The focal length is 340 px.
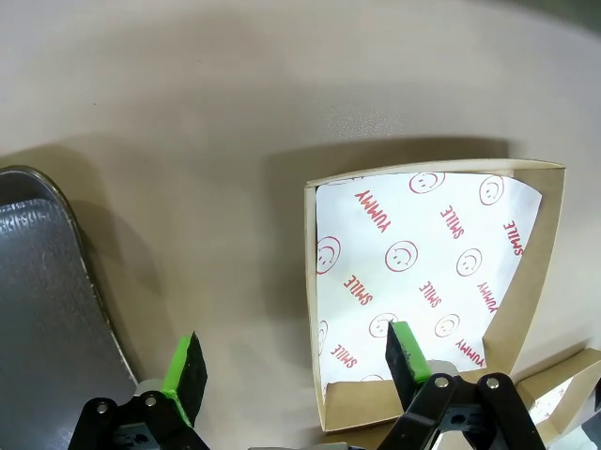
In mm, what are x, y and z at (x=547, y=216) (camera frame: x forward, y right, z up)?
(148, 132, 7)

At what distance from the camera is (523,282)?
17.2 centimetres

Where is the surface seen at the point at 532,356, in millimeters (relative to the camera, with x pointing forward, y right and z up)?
(227, 199, -109)

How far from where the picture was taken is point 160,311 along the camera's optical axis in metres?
0.162

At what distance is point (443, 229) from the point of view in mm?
164

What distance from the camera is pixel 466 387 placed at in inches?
3.53

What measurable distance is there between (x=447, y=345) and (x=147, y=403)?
18.2 centimetres

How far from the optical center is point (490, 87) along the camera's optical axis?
142 mm

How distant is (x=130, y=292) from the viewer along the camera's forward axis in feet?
0.511

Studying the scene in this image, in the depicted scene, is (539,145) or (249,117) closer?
(249,117)

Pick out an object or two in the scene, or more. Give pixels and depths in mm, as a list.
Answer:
- empty lined box (427,282): 176 mm
- large brown tray (42,310): 150 mm

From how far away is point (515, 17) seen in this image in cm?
12.9

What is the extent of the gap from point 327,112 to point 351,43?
33 millimetres

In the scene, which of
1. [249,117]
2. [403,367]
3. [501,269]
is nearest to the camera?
[403,367]

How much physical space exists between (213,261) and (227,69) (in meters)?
0.086

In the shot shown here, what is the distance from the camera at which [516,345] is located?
17.5cm

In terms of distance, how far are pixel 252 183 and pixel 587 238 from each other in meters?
0.242

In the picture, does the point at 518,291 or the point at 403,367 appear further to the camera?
the point at 518,291
